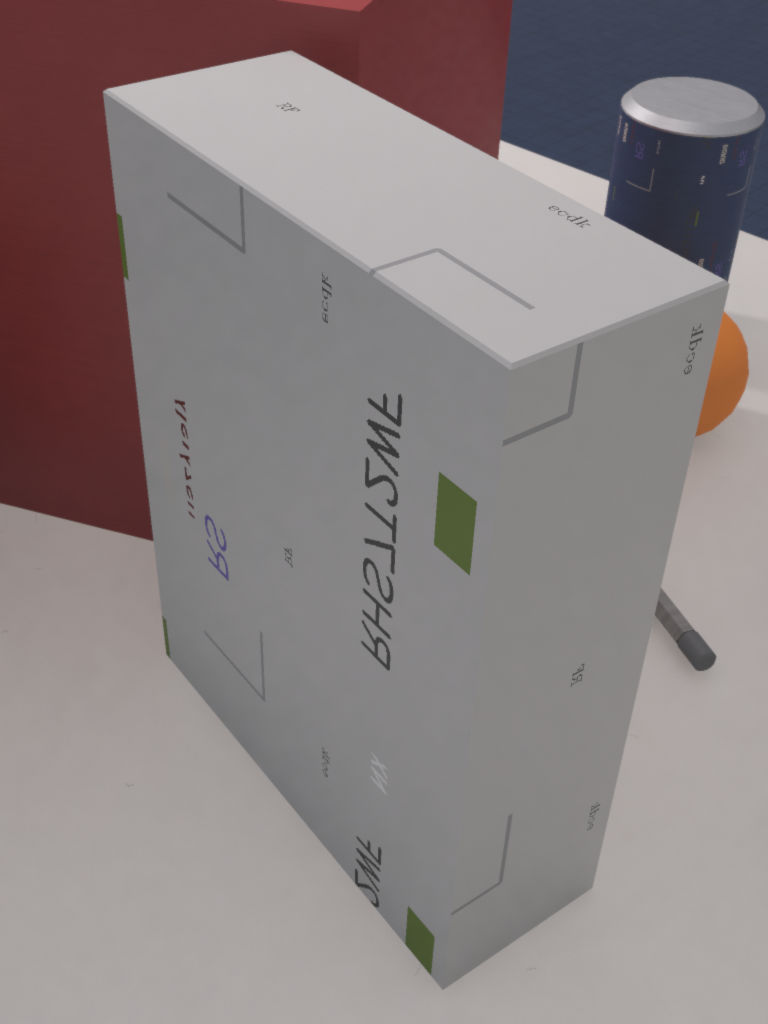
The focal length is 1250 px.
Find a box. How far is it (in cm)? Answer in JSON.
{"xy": [404, 477], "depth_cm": 27.0}
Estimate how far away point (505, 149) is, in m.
0.833
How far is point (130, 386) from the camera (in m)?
0.462
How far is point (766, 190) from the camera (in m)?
2.296
